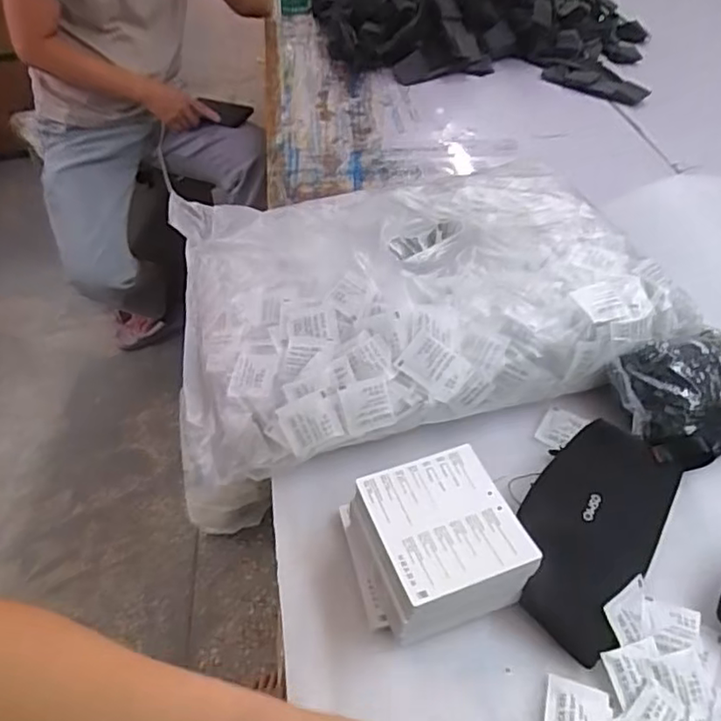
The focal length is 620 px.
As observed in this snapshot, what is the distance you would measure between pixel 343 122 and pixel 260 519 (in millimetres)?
822

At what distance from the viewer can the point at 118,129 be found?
1.472m

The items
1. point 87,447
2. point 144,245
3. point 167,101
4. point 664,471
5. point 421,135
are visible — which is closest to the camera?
point 664,471

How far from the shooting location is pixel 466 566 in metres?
0.379

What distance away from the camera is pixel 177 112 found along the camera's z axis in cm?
138.6

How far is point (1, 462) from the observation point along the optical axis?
58.73 inches

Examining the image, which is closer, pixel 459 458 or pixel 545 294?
pixel 459 458

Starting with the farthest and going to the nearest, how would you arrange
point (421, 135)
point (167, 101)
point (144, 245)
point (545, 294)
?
1. point (144, 245)
2. point (167, 101)
3. point (421, 135)
4. point (545, 294)

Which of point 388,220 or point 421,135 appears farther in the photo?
point 421,135

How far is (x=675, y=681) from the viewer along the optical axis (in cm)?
37.8

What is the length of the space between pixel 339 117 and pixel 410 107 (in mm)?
137

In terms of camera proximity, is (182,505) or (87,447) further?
(87,447)

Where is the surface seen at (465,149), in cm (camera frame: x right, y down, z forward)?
(16.7, -33.3, 98.9)

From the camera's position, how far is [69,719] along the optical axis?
27.6 centimetres

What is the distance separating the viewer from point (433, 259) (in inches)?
21.75

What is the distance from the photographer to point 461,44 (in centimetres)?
125.9

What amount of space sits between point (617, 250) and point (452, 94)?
741 millimetres

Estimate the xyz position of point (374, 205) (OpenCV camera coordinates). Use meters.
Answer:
(0.015, -0.161, 0.654)

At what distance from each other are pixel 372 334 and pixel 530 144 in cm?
65.2

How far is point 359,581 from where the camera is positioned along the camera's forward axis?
1.444ft

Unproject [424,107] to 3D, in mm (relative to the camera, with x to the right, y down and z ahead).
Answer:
(123, -480, 1198)

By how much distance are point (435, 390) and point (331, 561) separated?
0.156 meters
